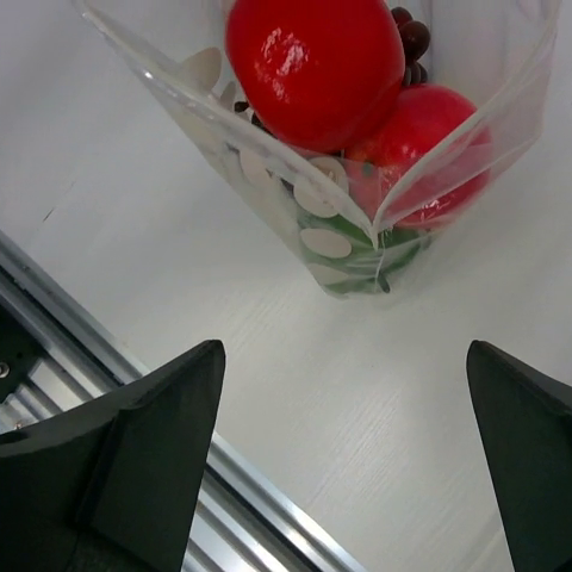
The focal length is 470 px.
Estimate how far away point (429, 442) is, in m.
0.357
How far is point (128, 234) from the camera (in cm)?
40.9
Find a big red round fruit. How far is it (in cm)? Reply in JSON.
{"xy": [318, 66], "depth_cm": 17.9}
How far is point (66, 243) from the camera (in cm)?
41.9
